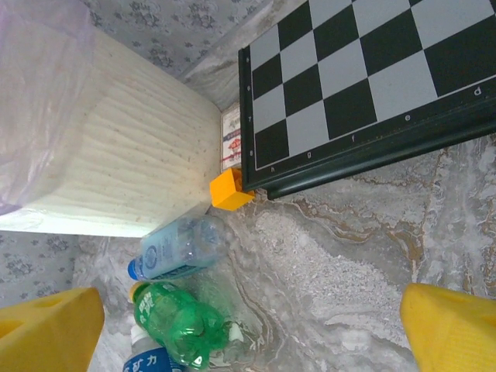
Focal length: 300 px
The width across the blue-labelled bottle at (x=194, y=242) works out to 6 centimeters.
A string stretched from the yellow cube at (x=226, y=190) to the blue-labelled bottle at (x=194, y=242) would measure 7 centimeters.
